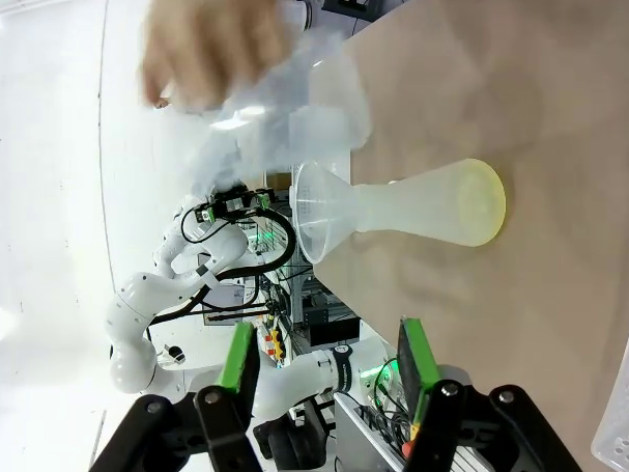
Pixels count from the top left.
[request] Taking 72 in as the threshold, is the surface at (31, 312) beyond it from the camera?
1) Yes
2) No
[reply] 1
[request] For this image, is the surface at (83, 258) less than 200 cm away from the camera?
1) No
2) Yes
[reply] 1
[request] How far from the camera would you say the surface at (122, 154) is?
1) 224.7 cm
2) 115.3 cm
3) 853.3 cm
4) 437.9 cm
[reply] 4
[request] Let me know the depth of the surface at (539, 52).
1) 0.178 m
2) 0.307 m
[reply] 2
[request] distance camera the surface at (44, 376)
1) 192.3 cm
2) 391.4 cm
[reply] 2
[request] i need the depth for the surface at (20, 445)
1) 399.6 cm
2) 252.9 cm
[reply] 2
